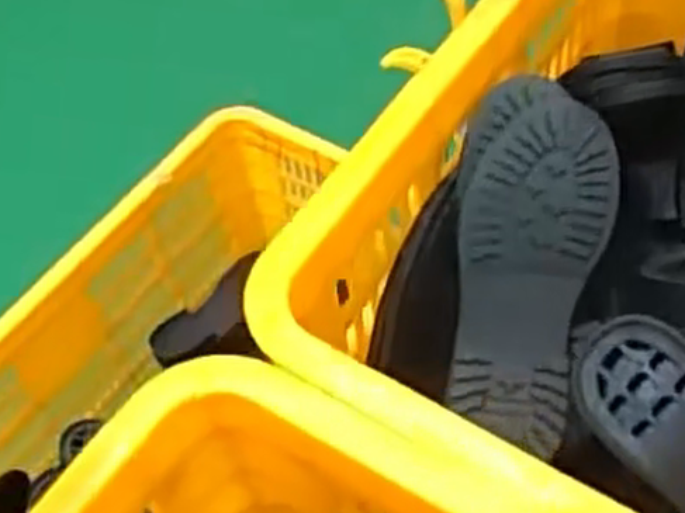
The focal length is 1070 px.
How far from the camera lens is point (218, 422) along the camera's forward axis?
0.47 m

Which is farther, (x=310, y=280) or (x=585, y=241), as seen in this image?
(x=585, y=241)

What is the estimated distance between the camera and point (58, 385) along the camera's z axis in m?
1.11

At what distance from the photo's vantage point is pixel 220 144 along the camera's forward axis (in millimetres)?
1154

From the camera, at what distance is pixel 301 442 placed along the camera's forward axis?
45.5cm

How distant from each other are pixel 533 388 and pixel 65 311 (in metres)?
0.66

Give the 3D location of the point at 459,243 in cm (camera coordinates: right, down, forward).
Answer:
(6.1, -0.7, 55.3)

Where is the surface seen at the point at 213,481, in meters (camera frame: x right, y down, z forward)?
(-0.060, 0.106, 0.517)

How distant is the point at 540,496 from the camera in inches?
16.67

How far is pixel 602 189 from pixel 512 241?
5.5 cm

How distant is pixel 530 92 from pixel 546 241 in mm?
86

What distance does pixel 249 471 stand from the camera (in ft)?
1.73

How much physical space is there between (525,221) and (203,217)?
2.141ft

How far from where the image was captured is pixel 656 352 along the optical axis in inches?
18.84

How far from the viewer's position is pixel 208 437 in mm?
483

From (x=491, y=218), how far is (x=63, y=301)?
619 millimetres

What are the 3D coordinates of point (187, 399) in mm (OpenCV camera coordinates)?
(-64, 60, 457)

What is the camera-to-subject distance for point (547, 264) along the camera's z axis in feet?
1.80

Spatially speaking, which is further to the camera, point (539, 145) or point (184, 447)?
point (539, 145)

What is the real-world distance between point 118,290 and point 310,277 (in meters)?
0.64
